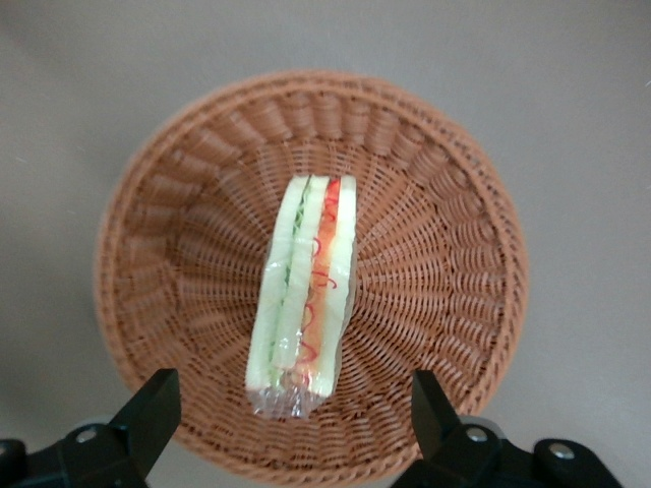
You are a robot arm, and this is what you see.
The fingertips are 16.1 centimeters off the table.
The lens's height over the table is 31.3 centimeters.
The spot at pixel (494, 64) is 0.0 centimeters above the table.
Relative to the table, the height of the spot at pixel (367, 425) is 3.1 centimeters.
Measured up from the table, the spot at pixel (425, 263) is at 1.7 centimeters.
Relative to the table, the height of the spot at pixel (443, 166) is 4.4 centimeters.
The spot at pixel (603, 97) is 0.0 centimeters above the table.
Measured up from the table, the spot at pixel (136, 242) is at 3.7 centimeters.
